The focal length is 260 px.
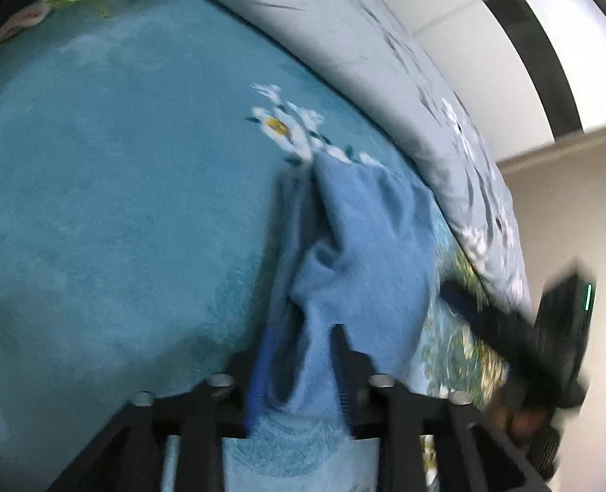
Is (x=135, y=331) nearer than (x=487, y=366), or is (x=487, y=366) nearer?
(x=135, y=331)

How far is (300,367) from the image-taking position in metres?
0.14

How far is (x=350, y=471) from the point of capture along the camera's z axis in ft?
0.61

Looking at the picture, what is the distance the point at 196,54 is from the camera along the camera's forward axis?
0.647 ft

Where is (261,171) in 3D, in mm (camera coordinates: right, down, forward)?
(-34, -62, 214)

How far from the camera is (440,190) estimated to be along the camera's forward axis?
405 mm

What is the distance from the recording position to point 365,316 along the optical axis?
18.2 cm

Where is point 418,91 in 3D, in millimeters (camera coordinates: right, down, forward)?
(253, -341, 468)

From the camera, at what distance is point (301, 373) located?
139 mm

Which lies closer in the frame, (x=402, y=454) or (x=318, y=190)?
(x=402, y=454)

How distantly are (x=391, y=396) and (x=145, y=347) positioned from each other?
0.440 ft

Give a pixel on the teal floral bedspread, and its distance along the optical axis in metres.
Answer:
[101,200], 0.129 metres

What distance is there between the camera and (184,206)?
0.17 metres

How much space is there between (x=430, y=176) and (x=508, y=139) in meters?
1.40

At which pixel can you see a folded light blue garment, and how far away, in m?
(360,256), 0.184 m

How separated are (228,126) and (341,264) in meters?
0.15

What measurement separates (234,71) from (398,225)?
22.3 centimetres

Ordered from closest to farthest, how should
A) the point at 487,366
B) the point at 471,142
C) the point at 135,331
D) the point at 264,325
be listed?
the point at 135,331
the point at 264,325
the point at 487,366
the point at 471,142

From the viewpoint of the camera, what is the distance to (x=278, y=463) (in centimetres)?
15.1
